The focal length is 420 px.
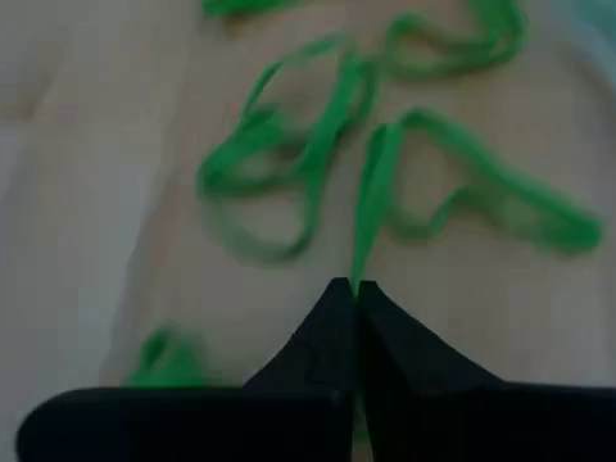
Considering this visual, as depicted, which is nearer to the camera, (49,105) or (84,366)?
(84,366)

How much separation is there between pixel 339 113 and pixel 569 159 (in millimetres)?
70

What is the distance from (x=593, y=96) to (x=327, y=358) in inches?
5.00

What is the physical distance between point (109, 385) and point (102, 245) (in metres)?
0.037

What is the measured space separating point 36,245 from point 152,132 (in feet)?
0.147

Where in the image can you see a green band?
[362,257]

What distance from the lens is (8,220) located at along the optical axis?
11.5 cm

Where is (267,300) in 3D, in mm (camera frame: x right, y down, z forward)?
(-10, 18, 108)

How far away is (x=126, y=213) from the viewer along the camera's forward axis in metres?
0.116

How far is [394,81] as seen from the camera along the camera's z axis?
133 mm

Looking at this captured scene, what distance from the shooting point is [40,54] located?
136mm

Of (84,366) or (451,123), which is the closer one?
(84,366)

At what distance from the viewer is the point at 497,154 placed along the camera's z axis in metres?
0.124

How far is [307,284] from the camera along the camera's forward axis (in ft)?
0.360

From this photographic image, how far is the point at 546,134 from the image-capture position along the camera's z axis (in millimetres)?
127

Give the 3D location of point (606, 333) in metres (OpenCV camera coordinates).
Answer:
(0.077, 0.026, 0.106)

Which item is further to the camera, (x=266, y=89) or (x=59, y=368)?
(x=266, y=89)

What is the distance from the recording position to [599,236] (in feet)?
0.379
